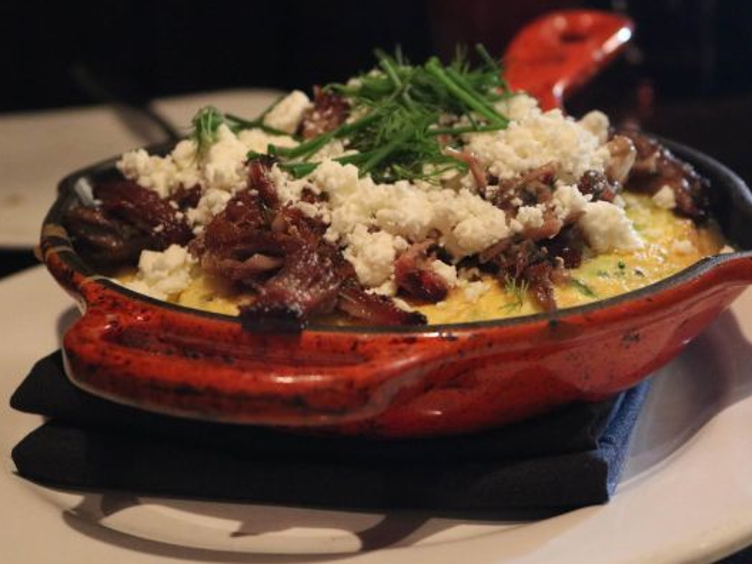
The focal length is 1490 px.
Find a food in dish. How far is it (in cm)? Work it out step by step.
Position in the image: (397, 207)
Opposite edges: (66, 219), (705, 196)
Size in the image = √((705 - 66)² + (219 - 196)²) = 639 px
Real size ≈ 16.8 cm
Distance = focal length · real size / size in the image = 1490 · 16.8 / 639 = 39.2 cm
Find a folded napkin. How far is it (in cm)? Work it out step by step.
Position in the image: (323, 464)
Opposite edges: (14, 447), (618, 469)
Size in the image = √((618 - 14)² + (469 - 447)²) = 604 px
Real size ≈ 15.0 cm
Distance = focal length · real size / size in the image = 1490 · 15.0 / 604 = 37.0 cm
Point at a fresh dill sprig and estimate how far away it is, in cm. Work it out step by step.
Position in the image: (410, 116)
Opposite edges: (281, 162), (504, 84)
Size in the image = √((504 - 281)² + (162 - 84)²) = 236 px
Real size ≈ 6.8 cm
Distance = focal length · real size / size in the image = 1490 · 6.8 / 236 = 42.9 cm
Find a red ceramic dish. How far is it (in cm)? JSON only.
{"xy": [405, 356], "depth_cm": 33.1}
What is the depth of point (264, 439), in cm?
37.2
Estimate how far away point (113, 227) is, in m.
0.410
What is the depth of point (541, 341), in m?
0.340
